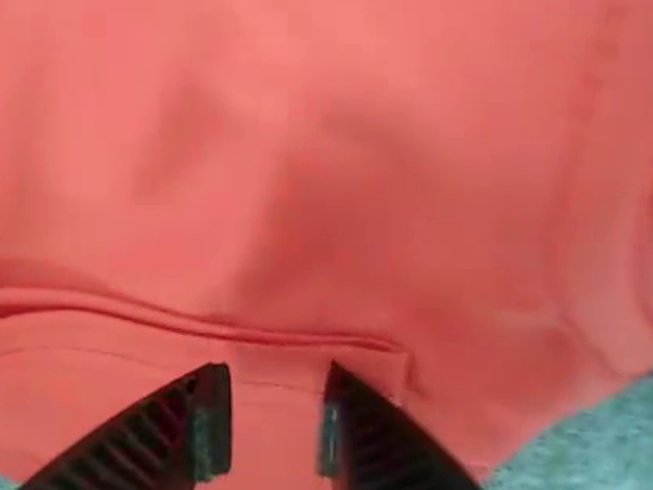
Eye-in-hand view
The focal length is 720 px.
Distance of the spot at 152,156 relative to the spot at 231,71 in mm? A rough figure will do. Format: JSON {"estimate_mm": 19}
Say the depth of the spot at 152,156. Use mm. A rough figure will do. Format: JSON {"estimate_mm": 110}
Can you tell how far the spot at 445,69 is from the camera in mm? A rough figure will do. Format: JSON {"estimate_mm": 98}
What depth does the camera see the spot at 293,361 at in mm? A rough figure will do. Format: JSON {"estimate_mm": 131}
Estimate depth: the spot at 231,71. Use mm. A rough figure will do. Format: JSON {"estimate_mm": 101}
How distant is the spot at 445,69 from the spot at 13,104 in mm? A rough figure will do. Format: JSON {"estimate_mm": 64}
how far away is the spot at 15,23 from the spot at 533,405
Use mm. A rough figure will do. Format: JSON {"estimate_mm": 103}
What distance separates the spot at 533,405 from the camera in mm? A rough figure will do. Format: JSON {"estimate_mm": 127}
